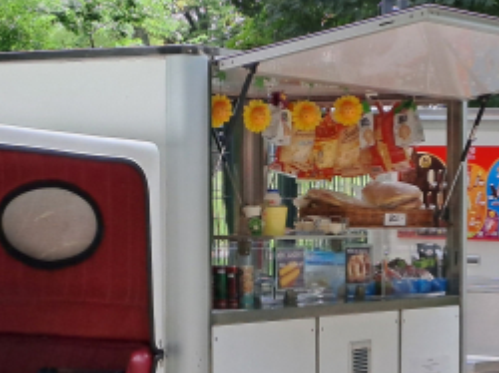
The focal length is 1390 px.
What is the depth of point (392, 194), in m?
7.395
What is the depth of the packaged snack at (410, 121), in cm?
747.5
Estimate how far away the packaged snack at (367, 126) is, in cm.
737.1
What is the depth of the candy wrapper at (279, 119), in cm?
674.6
